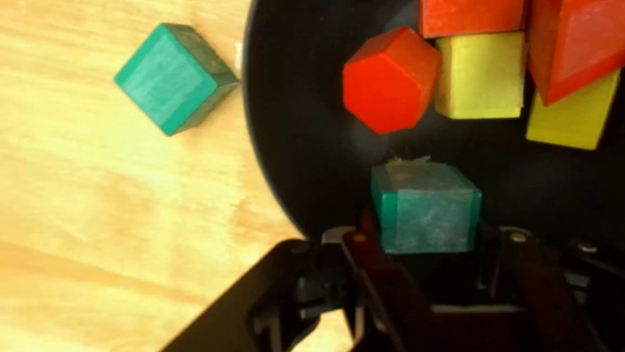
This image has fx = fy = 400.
1. Sorting objects by depth in ascending order, with depth measured from the camera, which comes last, the red-orange block at x=590, y=24 or the green block at x=176, y=78?
The green block.
2. Moving the green block at x=176, y=78 and the red-orange block at x=590, y=24 only sideways so that one eclipses the other as seen from the camera, which does the eclipsing, the green block at x=176, y=78 or the red-orange block at x=590, y=24?
The red-orange block.
3. If the small yellow block at x=484, y=57 is tapped gently on its right side as the camera sees it, so it shifts a bit, are the red-orange block at x=590, y=24 and the small yellow block at x=484, y=57 closer together or further apart afterwards?
Further apart.
4. Sweeping a vertical line from the image's left edge toward its right, would it reach the red-orange block at x=590, y=24 before the green block at x=176, y=78?
No.
5. Sweeping a sheet leftward across the whole view, which ends up covered last: the green block at x=176, y=78 or the small yellow block at x=484, y=57?
The green block.
